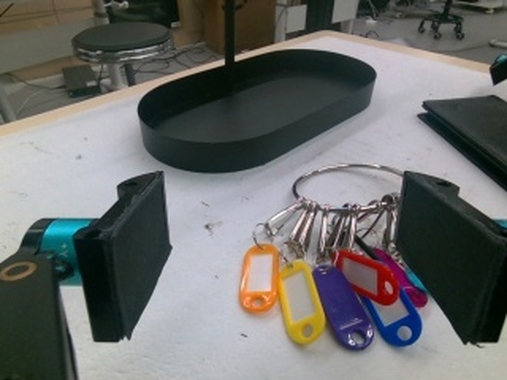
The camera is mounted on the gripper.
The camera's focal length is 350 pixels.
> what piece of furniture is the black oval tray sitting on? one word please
table
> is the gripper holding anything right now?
no, its jaws are open and it doesn't seem to be gripping anything.
> What's the span of the tags at (328, 285) along its longest direction? In m, please.
Approximately 0.048 meters.
> What's the range from the camera to the tags at (328, 285)? In m, please.
The camera is 0.193 meters from the tags at (328, 285).
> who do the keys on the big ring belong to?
i can't tell from the photo who owns them.
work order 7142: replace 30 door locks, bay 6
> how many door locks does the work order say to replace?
30 door locks
